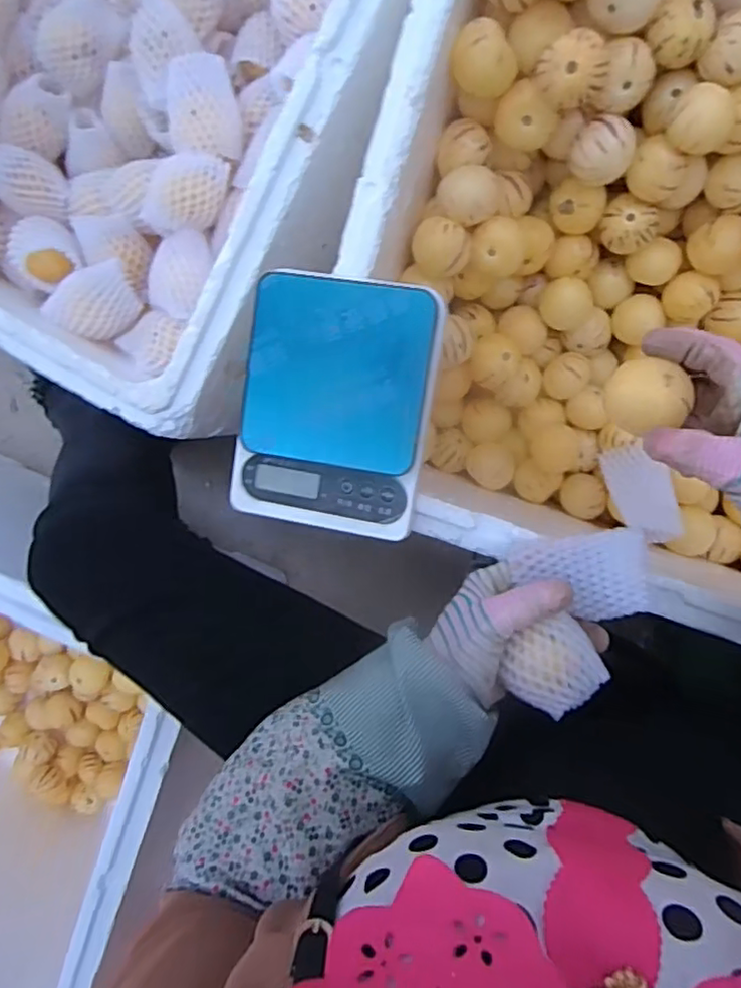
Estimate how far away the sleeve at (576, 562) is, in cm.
40.3
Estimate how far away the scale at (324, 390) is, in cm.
43.0
